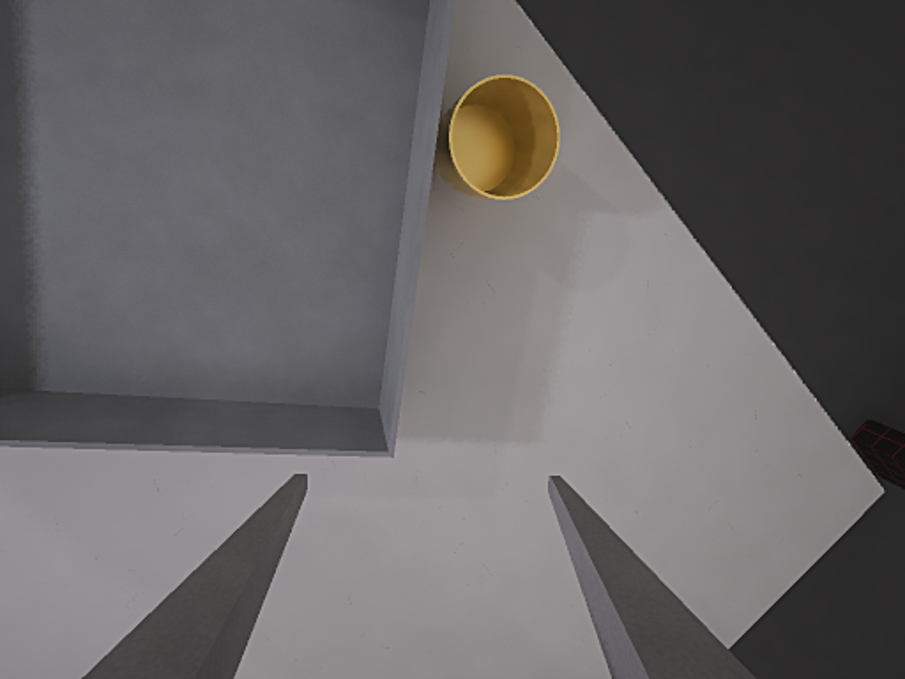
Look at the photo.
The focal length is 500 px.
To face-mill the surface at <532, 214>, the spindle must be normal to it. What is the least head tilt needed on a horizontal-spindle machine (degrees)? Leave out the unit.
90
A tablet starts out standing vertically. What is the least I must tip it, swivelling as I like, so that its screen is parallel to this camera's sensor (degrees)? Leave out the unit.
70
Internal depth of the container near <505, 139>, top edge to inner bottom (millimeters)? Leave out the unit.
57
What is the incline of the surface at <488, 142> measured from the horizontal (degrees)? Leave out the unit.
0
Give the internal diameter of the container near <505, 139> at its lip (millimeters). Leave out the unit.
57
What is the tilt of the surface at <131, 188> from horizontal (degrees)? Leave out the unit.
0
